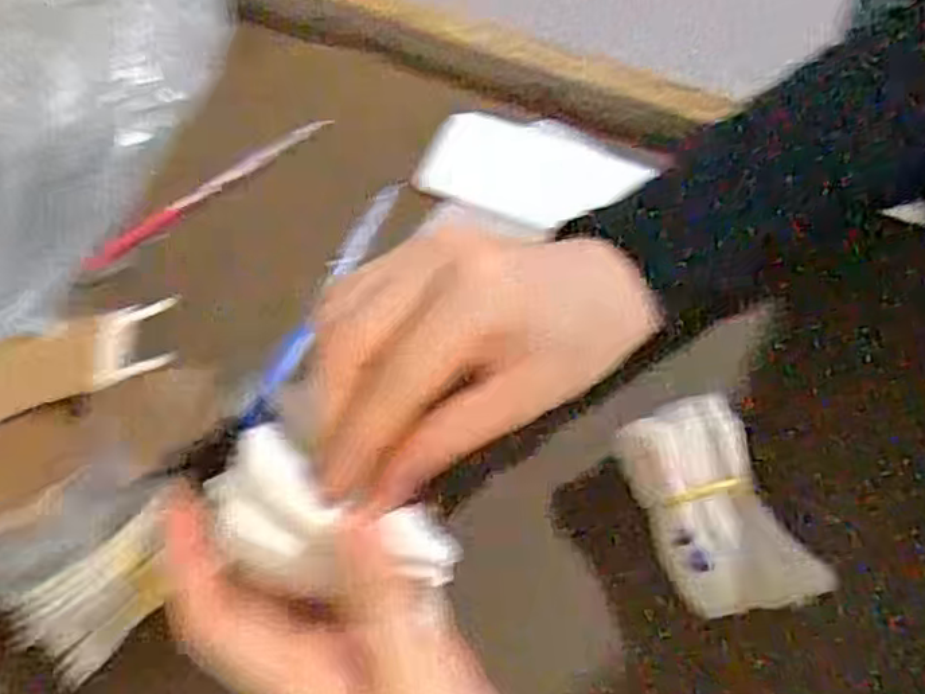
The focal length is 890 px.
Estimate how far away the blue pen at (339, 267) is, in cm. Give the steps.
Edge pixels: (389, 186), (246, 427)
Physical size across the view ≈ 12.5 cm
Apparent size = sqrt((389 - 246)^2 + (427 - 186)^2) = 280 px
Distance = focal length * physical size / apparent size = 890 * 12.5 / 280 = 39.7 cm
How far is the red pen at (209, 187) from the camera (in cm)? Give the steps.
Edge pixels: (83, 271), (313, 121)
Physical size across the view ≈ 13.6 cm
Apparent size = sqrt((313 - 83)^2 + (271 - 121)^2) = 275 px
Distance = focal length * physical size / apparent size = 890 * 13.6 / 275 = 44.0 cm
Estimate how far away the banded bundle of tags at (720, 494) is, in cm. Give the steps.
Edge pixels: (661, 406), (777, 610)
Physical size across the view ≈ 8.5 cm
Apparent size = sqrt((777 - 661)^2 + (610 - 406)^2) = 235 px
Distance = focal length * physical size / apparent size = 890 * 8.5 / 235 = 32.2 cm
